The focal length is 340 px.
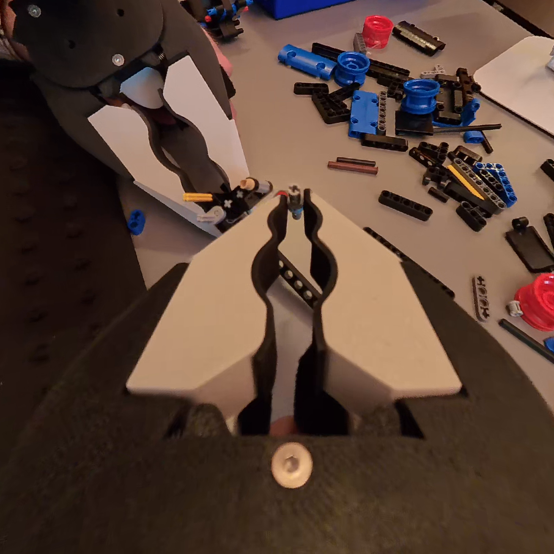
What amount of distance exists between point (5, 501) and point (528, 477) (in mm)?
77

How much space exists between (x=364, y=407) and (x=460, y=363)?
2.1 centimetres

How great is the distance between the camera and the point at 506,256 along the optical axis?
23.0 cm

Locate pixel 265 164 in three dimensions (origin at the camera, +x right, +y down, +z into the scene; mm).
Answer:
(-7, -91, 257)

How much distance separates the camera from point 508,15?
39.1 centimetres

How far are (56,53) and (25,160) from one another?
85 millimetres

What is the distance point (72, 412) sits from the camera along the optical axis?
6.6 cm

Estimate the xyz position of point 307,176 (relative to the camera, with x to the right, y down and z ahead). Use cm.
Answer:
(2.5, -8.0, 25.4)

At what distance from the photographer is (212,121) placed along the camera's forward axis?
0.189m

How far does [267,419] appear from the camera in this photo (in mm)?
186

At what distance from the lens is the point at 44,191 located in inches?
8.47

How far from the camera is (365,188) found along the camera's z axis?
25.1 cm

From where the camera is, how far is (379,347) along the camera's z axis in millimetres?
73

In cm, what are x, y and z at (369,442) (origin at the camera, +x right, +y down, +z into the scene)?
(1.5, 2.4, 5.6)

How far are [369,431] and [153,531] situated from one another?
0.110 ft

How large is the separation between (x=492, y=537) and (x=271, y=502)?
28 millimetres

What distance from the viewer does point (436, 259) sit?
22.8 cm
